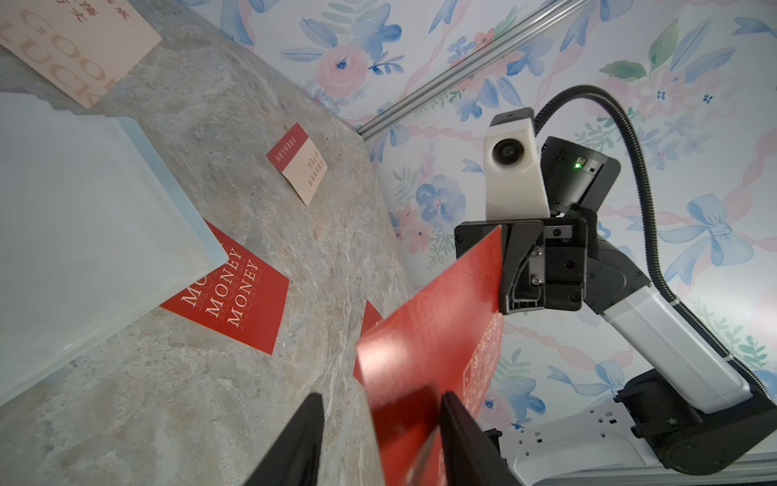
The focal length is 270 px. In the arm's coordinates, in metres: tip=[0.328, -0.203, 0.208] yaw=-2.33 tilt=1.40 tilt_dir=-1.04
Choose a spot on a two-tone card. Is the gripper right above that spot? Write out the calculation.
Two-tone card: pixel (300, 163)
Where the gripper would land: (382, 401)
Gap right in the picture ≈ 0.038 m (measured parallel to the ground, though from here the point appears left of the landing spot)
Gap up in the picture ≈ 0.384 m
Picture right, in the arm's axes = (cos(yaw), sin(yaw)) = (cos(-2.33), sin(-2.33)) = (-0.688, -0.725)
Picture up, in the arm's axes = (-sin(yaw), cos(yaw)) = (0.725, -0.688)
Move = gap right × picture right + gap up × picture up = 0.038 × (-0.688, -0.725) + 0.384 × (0.725, -0.688) = (0.252, -0.292) m
Goal = tip + move = (0.328, -0.203) + (0.252, -0.292) = (0.580, -0.495) m
Distance to move = √(0.252² + (-0.292)²) = 0.386 m
Lined up (within 0.02 m)? 0.386 ≥ 0.02, so no
